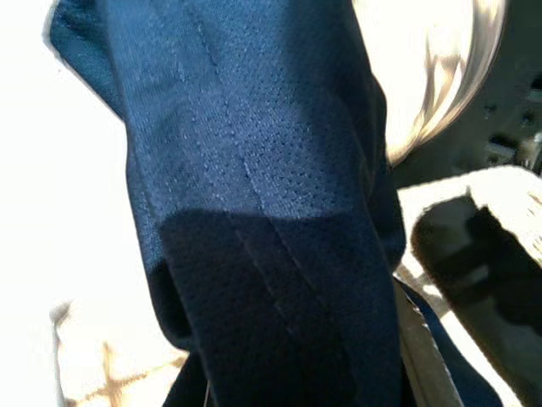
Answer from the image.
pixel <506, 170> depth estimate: 33 cm
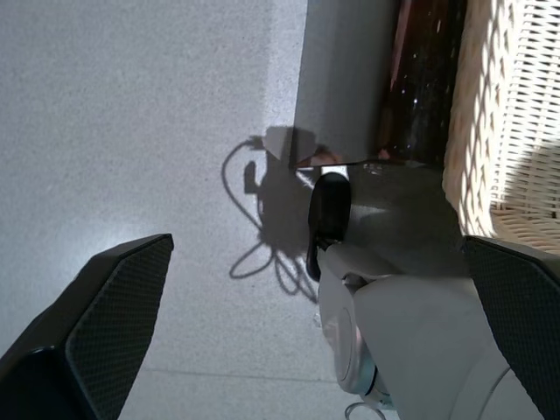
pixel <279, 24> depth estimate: 56 cm
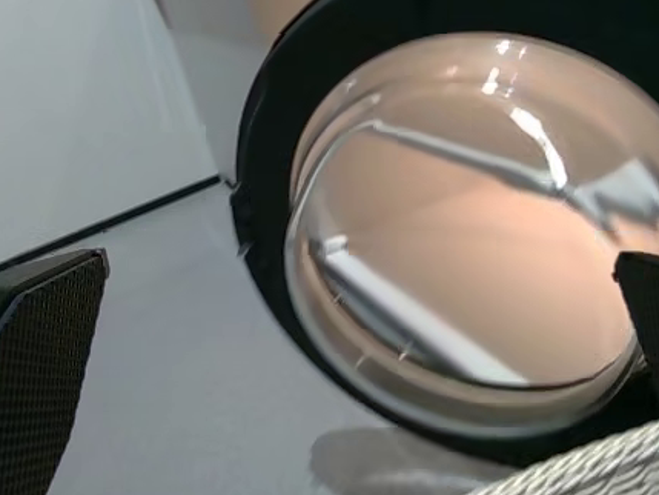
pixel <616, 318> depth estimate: 39 cm
